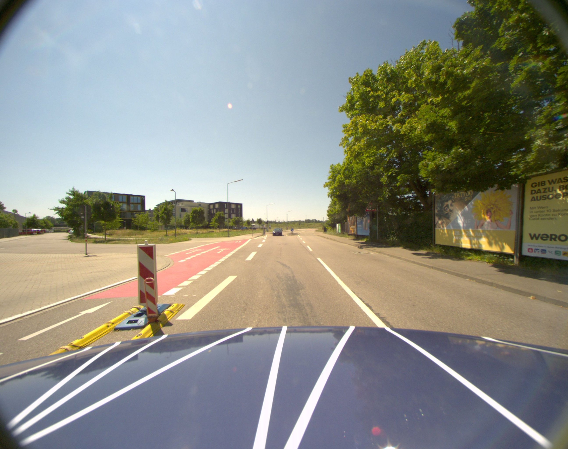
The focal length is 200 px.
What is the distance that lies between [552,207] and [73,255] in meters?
23.8

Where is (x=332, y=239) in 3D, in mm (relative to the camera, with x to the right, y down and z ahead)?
(5511, 1526, 23112)

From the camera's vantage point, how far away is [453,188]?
6620mm

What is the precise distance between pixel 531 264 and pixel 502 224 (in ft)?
5.05

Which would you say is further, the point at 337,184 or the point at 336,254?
the point at 337,184

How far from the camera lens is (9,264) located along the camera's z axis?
402 inches

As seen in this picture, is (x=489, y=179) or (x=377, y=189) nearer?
(x=489, y=179)

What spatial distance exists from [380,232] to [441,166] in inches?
419

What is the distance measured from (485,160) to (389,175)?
587cm

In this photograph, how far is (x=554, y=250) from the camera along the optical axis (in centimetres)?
581

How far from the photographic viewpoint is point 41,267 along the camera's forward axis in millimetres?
9377

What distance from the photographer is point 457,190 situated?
665 centimetres

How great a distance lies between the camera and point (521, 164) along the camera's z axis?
4.65m

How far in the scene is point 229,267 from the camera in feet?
27.7

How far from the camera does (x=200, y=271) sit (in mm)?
8001

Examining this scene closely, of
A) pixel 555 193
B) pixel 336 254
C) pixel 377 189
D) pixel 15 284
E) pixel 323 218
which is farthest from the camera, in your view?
pixel 323 218

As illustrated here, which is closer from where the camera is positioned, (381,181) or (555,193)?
(555,193)

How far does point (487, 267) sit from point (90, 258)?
19583mm

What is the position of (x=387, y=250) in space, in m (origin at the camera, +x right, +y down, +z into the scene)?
(6.57, 1.51, 12.85)

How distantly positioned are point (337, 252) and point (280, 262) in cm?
506

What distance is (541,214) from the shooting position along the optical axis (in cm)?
615

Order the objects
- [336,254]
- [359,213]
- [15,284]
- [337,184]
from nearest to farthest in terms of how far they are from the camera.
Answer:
[15,284] < [336,254] < [337,184] < [359,213]

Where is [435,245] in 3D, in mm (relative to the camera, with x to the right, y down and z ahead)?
(7831, 958, 10415)
